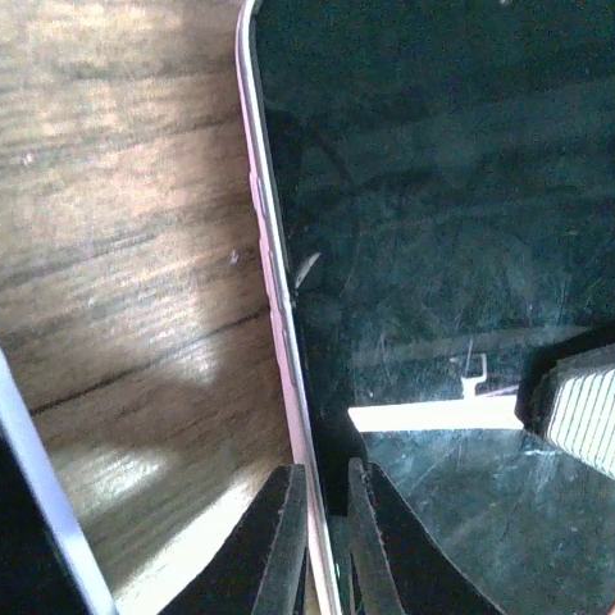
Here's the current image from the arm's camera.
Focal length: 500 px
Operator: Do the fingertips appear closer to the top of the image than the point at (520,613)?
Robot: Yep.
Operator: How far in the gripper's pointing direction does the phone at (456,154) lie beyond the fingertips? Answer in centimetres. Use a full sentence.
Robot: Depth-wise, along the approach, the phone at (456,154) lies in front of the fingers by 2.5 centimetres.
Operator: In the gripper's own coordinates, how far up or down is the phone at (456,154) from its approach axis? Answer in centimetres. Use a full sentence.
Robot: The up/down offset of the phone at (456,154) from the tool axis, in the tool frame, is 5.9 centimetres up.
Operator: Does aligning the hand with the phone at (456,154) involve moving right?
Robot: yep
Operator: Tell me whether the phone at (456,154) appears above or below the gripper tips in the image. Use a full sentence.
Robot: The phone at (456,154) appears above the gripper tips in the image.
